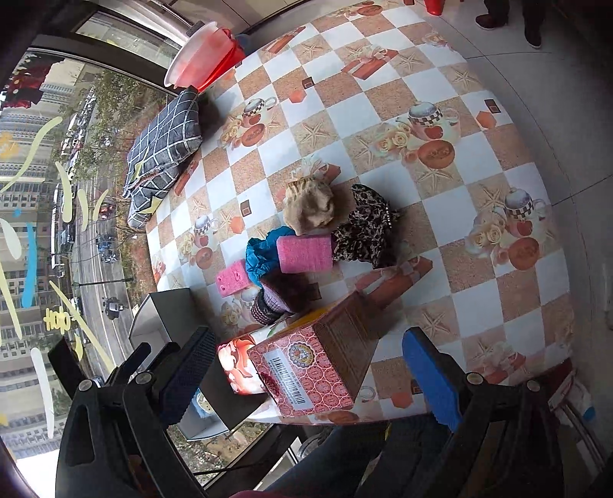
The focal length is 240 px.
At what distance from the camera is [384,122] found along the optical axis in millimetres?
278

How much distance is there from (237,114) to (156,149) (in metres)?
0.178

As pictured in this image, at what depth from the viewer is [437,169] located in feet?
0.840

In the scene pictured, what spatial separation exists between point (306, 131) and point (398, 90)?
0.158 m

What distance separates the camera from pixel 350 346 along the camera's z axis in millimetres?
209

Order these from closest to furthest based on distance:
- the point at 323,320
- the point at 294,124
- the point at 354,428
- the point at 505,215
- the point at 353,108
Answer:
1. the point at 323,320
2. the point at 505,215
3. the point at 353,108
4. the point at 294,124
5. the point at 354,428

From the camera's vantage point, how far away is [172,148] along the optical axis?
355 mm

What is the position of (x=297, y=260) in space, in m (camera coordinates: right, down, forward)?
(-0.015, -0.002, 0.302)

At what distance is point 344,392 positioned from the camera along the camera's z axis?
166mm

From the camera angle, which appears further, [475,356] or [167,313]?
[167,313]

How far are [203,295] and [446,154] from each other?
47.6 cm

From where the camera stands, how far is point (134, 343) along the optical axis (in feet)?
1.397

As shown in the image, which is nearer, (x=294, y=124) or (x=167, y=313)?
(x=294, y=124)

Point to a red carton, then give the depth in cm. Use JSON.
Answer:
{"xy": [317, 360], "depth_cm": 17.3}

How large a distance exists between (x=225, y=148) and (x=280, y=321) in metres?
0.331

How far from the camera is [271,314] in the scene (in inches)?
12.13

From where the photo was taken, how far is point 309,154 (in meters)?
0.326

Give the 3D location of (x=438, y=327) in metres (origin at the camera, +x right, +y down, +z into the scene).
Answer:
(0.168, 0.086, 0.265)
